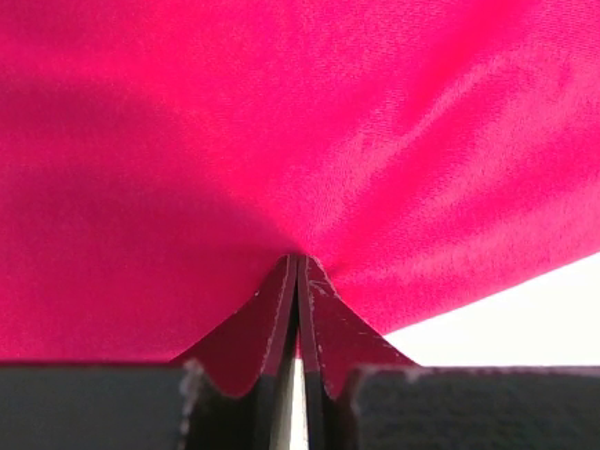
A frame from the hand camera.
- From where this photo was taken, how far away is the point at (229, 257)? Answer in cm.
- 13.9 centimeters.
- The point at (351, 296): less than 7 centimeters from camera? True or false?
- False.
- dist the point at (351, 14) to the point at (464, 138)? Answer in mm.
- 43 millimeters.
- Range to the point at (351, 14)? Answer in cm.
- 12.3 centimeters.
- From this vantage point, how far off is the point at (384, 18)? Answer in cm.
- 12.4 centimeters.
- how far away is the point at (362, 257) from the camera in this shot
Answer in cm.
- 14.5 centimeters.
